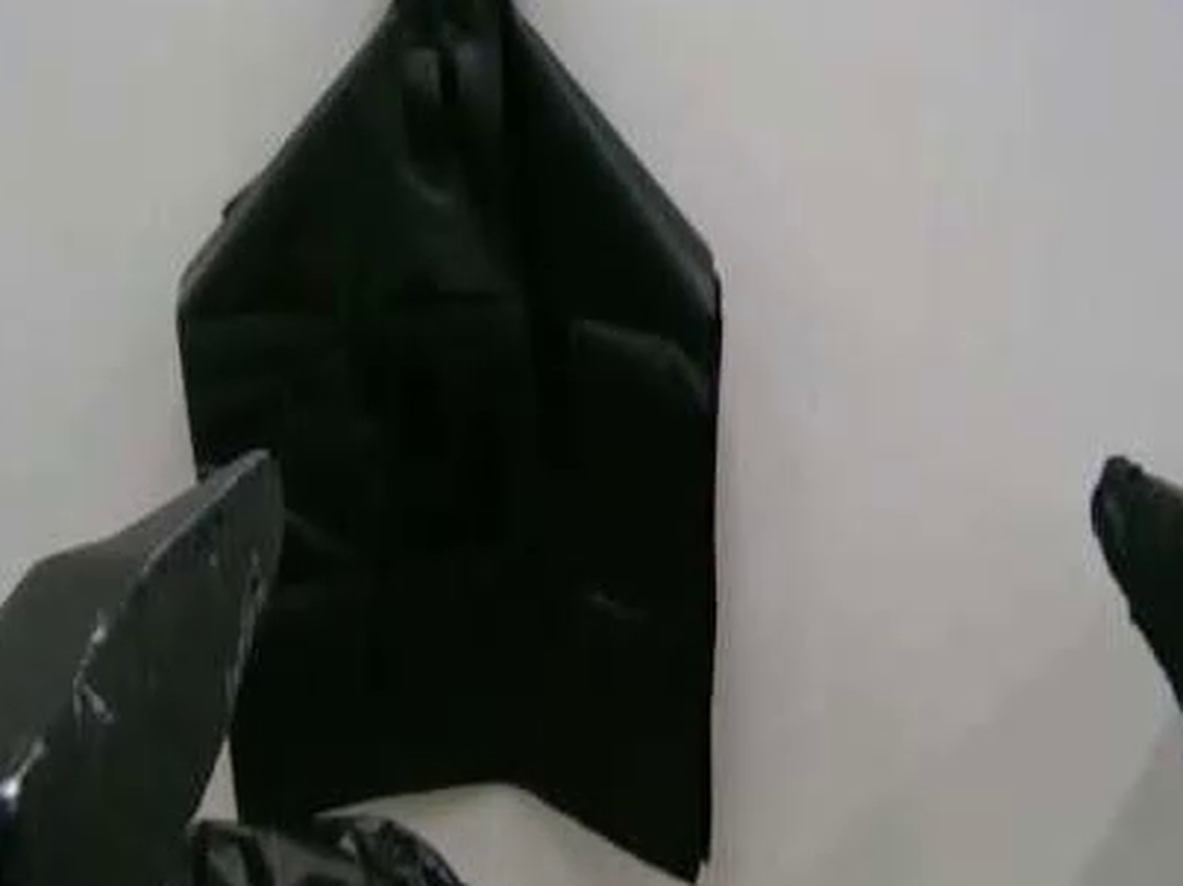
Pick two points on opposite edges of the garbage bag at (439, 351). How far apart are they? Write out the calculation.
Real size ≈ 28.2 cm
Edge pixels: (179, 346), (716, 358)
Size in the image = √((716 - 179)² + (358 - 346)²) = 537 px
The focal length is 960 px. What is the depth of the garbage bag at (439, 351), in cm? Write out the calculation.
Distance from the camera = focal length × real size / size in the image = 960 × 28.2 / 537 = 50.4 cm
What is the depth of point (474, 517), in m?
0.549
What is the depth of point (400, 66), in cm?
48.7
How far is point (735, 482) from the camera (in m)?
0.546
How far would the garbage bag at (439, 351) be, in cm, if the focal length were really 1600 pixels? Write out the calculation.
Distance from the camera = focal length × real size / size in the image = 1600 × 28.2 / 537 = 84.0 cm
